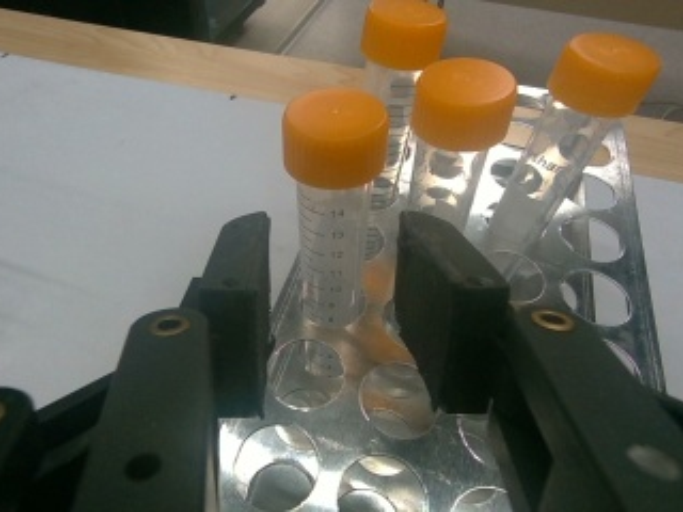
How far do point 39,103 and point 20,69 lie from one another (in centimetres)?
5.6

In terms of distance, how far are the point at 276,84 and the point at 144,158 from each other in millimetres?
142

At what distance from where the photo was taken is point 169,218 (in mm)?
244

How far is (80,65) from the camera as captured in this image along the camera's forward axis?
0.38 m

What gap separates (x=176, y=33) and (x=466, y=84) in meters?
1.51

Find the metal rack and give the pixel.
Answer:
(585, 310)

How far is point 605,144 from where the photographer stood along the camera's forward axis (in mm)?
183

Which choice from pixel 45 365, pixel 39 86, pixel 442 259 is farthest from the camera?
pixel 39 86

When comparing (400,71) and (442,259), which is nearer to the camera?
(442,259)

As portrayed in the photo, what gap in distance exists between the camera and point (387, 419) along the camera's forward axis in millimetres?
109

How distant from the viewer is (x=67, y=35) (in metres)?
0.41

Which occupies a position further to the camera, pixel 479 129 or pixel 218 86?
pixel 218 86

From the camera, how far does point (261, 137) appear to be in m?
0.29

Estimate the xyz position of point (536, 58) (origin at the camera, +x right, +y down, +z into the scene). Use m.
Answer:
(0.729, -0.744, 1.810)

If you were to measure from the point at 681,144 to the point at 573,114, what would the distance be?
0.30 m

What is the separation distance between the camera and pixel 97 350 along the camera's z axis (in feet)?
0.63

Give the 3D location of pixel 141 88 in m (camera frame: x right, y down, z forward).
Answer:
(-0.144, -0.121, 0.323)

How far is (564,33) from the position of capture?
6.423 ft
